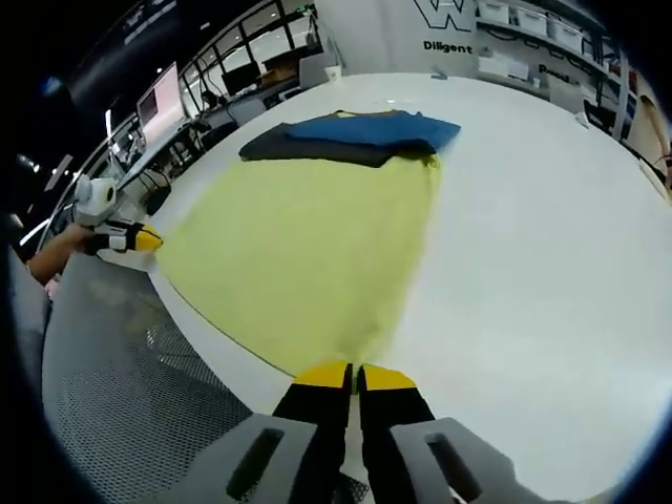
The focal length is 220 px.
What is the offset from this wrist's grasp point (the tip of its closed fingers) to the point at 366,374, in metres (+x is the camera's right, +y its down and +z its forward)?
(-0.003, -0.003, -0.033)

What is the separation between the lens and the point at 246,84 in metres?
1.946

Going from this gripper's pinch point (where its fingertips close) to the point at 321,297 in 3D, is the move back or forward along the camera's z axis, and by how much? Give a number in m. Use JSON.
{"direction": "forward", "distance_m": 0.037}

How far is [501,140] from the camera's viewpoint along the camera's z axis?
25.6 cm

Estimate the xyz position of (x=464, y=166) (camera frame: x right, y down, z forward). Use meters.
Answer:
(0.141, -0.117, 0.225)

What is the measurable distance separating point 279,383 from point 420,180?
0.230 meters

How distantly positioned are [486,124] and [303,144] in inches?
13.34

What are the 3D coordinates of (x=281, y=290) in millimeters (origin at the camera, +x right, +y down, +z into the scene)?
(-54, 22, 176)

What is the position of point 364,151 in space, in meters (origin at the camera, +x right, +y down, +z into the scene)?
(0.022, -0.148, 0.270)

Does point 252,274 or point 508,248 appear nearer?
point 508,248

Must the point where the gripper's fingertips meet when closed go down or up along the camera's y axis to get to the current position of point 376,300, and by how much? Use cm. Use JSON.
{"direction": "up", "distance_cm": 2.9}

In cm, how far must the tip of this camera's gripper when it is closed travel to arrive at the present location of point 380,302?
3.9

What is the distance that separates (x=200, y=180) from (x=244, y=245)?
12.92 inches

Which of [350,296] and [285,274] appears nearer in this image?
[350,296]

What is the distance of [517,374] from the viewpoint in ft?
0.328

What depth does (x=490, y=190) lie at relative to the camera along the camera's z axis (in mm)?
195

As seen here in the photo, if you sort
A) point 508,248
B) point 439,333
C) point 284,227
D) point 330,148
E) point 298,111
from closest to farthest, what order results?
point 439,333 < point 508,248 < point 284,227 < point 330,148 < point 298,111

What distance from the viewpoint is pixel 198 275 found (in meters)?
0.210

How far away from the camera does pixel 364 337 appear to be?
0.141 m

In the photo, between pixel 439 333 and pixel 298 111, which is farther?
pixel 298 111

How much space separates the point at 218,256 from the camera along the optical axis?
219 mm

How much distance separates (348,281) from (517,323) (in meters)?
0.132

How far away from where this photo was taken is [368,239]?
18.7cm

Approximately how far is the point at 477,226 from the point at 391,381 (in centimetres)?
15.4

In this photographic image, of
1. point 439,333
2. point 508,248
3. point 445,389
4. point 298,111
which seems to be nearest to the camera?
point 445,389

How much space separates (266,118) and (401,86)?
44.6 cm

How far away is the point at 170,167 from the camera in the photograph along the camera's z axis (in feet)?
10.392
